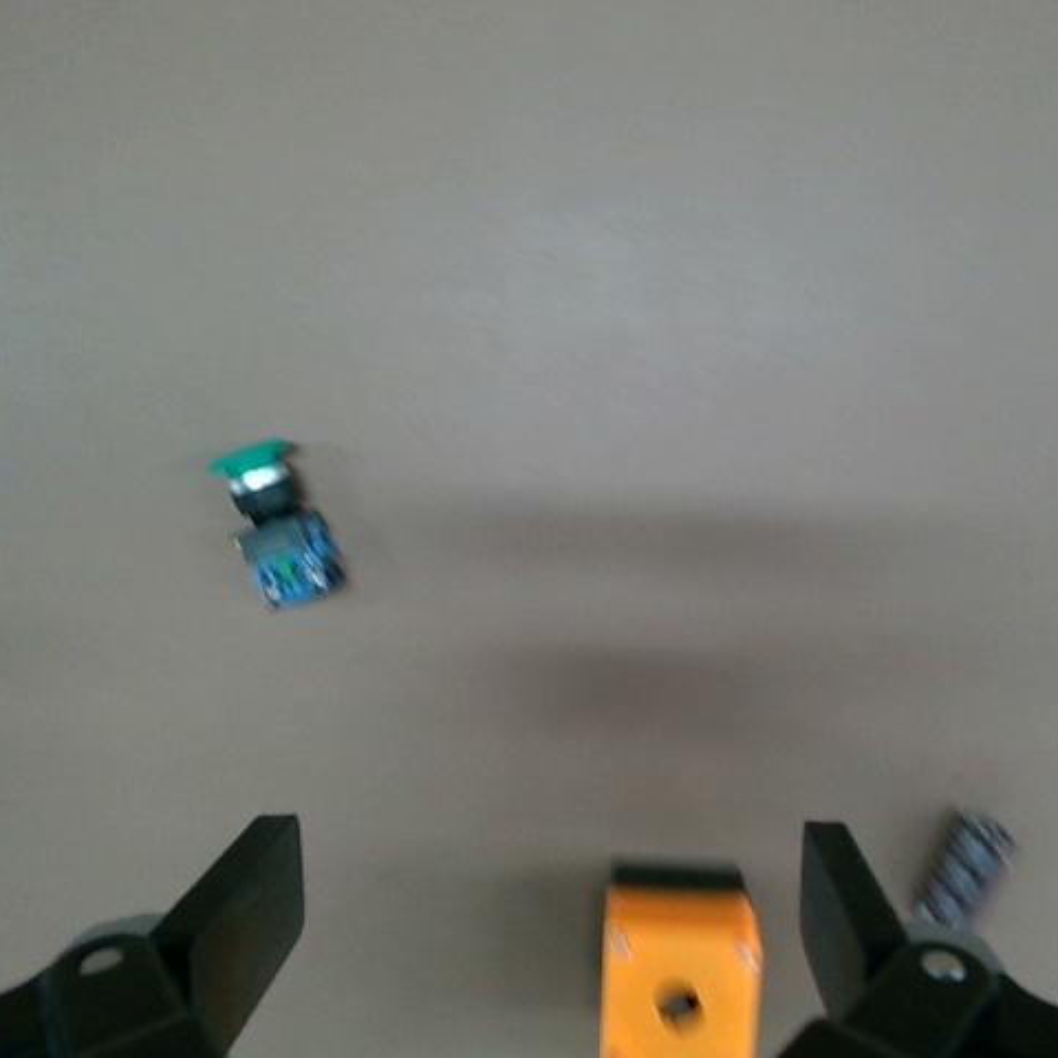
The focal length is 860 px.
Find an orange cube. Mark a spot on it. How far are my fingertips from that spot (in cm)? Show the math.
Where the fingertips would meet: at (559, 843), depth ~ 16.4 cm
Orange cube: at (679, 959), depth ~ 40.6 cm
Forward = object depth - fingertip depth = 40.6 - 16.4 = 24.2 cm
Right of the fingertips ~ 4.1 cm
Down from the fingertips ~ 14.5 cm
Distance = sqrt(forward**2 + right**2 + down**2) = sqrt(24.2**2 + 4.1**2 + 14.5**2) = 28.5 cm
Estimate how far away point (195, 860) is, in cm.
47.3
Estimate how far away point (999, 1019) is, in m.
0.100
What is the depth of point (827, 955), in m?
0.129
